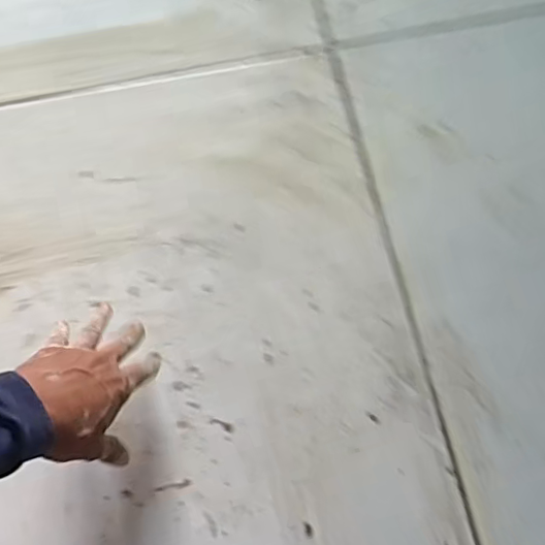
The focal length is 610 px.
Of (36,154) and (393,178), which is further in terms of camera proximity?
(393,178)

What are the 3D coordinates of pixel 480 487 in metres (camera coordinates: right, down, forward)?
(0.196, 0.209, 0.624)

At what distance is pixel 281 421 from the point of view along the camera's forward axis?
615mm

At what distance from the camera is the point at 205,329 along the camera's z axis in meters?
0.627

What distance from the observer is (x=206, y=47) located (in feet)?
2.404

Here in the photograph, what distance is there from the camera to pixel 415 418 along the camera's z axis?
633mm

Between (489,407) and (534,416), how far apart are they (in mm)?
46

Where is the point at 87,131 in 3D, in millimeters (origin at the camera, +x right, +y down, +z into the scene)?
(-208, -158, 662)

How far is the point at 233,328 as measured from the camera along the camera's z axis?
2.073 feet

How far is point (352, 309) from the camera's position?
2.169 ft

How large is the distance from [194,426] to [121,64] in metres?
0.422

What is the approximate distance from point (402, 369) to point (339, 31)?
40.6 cm

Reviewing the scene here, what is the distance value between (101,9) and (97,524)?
57.2 cm

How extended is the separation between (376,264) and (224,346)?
0.184m

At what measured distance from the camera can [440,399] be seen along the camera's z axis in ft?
2.109

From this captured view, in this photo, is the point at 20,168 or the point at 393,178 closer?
the point at 20,168

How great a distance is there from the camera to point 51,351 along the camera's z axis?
470 millimetres

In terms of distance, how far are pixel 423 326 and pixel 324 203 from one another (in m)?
0.165

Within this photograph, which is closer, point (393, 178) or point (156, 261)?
point (156, 261)

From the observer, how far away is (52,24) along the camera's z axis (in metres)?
0.694

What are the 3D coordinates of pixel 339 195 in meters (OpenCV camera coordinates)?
(0.068, -0.083, 0.686)
